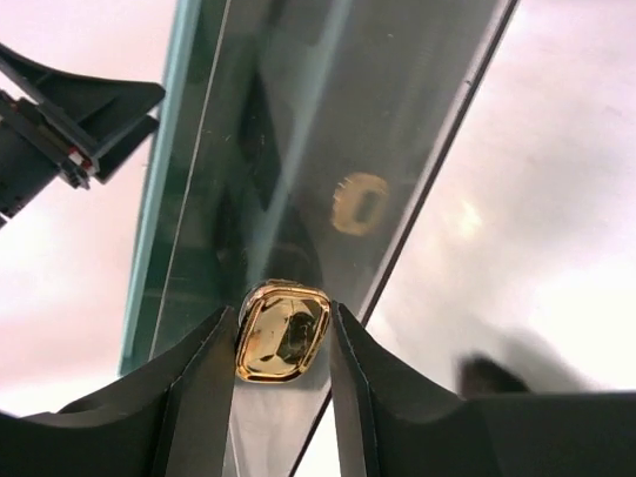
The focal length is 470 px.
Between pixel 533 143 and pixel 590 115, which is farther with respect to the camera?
pixel 533 143

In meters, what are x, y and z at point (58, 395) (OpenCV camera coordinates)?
(-0.450, 0.272, 0.773)

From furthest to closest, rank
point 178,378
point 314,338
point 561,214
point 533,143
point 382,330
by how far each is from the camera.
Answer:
point 382,330
point 533,143
point 561,214
point 314,338
point 178,378

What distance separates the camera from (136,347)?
320mm

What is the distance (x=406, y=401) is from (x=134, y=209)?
2.431 ft

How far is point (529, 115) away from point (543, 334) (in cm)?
10.2

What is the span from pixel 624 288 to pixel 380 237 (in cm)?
16.1

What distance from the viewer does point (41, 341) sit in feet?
2.428

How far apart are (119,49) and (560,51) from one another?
0.640m

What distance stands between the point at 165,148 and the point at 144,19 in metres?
0.516

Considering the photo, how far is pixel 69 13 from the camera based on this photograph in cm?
64.0

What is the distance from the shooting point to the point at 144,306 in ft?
1.009

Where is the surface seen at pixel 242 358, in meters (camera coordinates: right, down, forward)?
(-0.024, 0.038, 0.144)

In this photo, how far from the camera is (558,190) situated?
200mm

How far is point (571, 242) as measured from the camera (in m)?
0.190

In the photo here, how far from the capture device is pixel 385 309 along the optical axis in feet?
1.025

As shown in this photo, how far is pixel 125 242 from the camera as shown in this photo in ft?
2.456

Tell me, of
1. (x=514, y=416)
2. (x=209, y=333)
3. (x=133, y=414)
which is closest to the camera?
(x=514, y=416)

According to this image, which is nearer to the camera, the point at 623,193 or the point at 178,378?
the point at 178,378

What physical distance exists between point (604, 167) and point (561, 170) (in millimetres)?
20

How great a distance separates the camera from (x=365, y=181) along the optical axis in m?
0.308

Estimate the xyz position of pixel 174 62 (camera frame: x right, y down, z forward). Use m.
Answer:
(-0.078, -0.095, 0.250)
